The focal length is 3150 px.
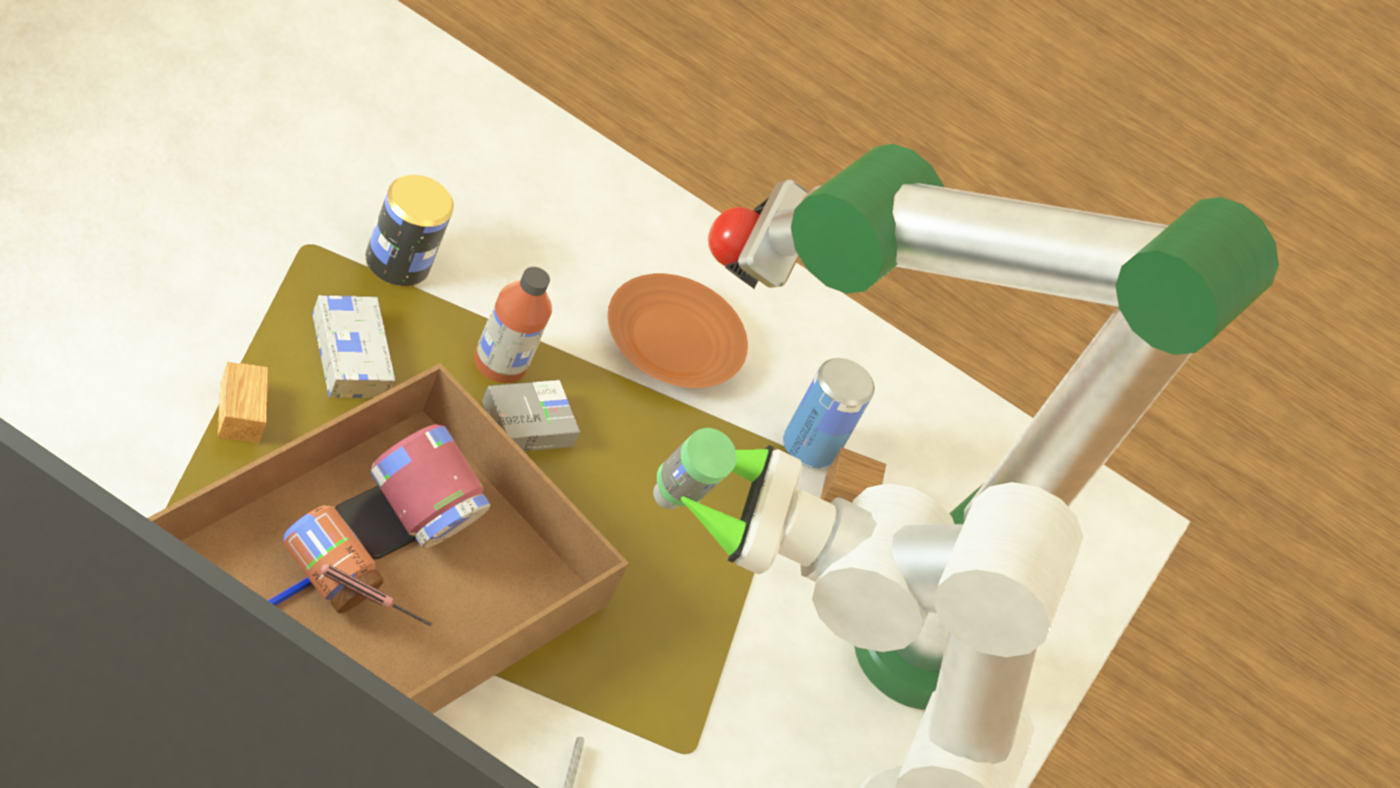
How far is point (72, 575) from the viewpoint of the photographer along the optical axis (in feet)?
8.889

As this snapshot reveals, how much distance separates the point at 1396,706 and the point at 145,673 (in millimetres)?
2383

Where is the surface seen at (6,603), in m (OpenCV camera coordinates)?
(-0.612, 0.185, 2.783)

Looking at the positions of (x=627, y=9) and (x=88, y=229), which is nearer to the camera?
(x=88, y=229)

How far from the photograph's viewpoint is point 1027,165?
16.653ft

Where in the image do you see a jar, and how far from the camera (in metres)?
(430,485), 3.171 metres

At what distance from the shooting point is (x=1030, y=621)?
284.5cm

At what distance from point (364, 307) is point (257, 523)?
1.001 ft

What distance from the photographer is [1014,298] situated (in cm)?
487.1

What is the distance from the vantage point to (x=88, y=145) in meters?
3.444

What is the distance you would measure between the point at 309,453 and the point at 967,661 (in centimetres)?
73.0

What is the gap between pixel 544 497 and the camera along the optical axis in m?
3.264

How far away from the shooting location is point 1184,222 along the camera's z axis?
9.389 feet

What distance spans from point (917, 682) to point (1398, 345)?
2042 mm

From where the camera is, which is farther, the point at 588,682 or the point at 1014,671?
the point at 588,682

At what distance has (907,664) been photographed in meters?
3.306

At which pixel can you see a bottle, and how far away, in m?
(515, 327), 3.349 m

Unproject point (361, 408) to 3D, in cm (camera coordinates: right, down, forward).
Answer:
(-34.7, 1.5, 323.3)

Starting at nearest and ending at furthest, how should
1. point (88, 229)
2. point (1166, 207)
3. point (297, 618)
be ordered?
1. point (297, 618)
2. point (88, 229)
3. point (1166, 207)
